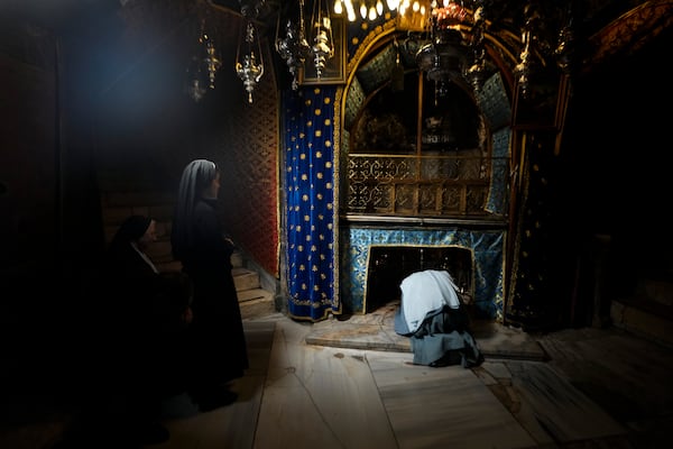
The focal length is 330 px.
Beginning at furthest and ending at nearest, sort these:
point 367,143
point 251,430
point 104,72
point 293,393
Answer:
point 367,143
point 104,72
point 293,393
point 251,430

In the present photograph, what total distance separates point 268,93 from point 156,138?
352 centimetres

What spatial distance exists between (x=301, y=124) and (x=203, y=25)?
1.70 m

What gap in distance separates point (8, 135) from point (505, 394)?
519 centimetres

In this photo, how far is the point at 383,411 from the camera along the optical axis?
3000 mm

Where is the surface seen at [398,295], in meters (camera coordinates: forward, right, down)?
(5.88, 1.11, 1.27)

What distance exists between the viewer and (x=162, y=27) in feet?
12.7

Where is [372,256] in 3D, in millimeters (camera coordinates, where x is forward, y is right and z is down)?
(5887, 650, 570)

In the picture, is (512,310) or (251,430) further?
(512,310)

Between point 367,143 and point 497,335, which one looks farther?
point 367,143

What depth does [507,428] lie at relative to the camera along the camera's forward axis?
279 centimetres

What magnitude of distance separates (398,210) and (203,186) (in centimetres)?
311

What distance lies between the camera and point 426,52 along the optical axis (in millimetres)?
3057

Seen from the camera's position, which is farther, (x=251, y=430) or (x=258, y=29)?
(x=258, y=29)

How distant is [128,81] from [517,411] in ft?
27.5

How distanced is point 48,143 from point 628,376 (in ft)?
21.2

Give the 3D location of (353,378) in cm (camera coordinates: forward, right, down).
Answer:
(352, 19, 164)

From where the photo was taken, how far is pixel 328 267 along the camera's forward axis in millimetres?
4770

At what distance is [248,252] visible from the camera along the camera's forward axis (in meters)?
5.63

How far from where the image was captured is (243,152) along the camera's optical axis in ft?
17.6

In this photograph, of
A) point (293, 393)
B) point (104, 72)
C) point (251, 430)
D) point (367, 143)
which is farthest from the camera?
point (367, 143)

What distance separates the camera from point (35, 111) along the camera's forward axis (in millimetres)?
3125

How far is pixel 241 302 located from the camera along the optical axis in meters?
5.01
